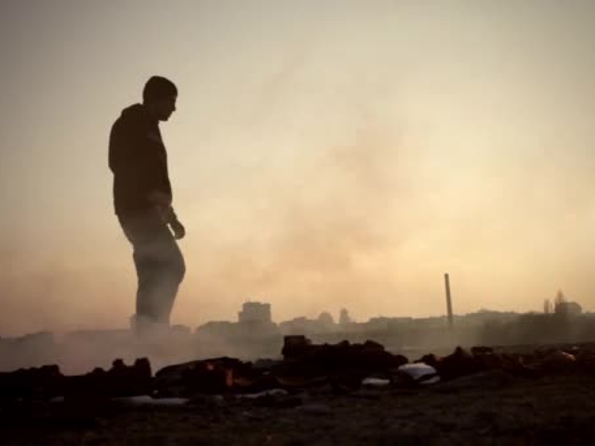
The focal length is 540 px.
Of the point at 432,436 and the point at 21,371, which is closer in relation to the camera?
the point at 432,436

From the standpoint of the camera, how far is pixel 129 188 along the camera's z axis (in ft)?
34.3

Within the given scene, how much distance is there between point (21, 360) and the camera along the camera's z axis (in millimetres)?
11486

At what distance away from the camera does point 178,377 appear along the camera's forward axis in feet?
18.4

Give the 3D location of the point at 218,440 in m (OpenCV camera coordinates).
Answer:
(-0.41, 1.14, 2.83)

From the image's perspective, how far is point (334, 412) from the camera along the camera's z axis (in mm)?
3629

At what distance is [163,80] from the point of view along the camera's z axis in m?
11.1

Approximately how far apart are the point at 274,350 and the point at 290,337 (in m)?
45.1

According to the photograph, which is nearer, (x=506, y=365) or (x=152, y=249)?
(x=506, y=365)

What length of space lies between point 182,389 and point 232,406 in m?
1.15

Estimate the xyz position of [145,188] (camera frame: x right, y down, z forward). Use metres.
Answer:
(-2.94, -0.67, 10.41)

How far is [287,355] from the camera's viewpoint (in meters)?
7.33

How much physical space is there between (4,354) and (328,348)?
30.6 feet

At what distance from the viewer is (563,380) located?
4.53 m

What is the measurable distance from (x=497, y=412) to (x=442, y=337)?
2401 inches

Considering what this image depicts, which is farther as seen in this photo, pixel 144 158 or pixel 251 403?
pixel 144 158

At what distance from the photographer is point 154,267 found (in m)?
10.3

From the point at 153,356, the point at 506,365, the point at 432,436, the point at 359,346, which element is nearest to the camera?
the point at 432,436

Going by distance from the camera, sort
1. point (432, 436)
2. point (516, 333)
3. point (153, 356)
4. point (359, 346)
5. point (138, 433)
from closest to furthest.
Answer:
point (432, 436) → point (138, 433) → point (359, 346) → point (153, 356) → point (516, 333)

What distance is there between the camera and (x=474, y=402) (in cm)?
367

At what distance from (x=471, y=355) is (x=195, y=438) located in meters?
3.87

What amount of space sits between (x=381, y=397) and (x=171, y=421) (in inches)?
68.2

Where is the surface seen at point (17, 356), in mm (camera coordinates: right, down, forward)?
(-6174, 2949, 11815)
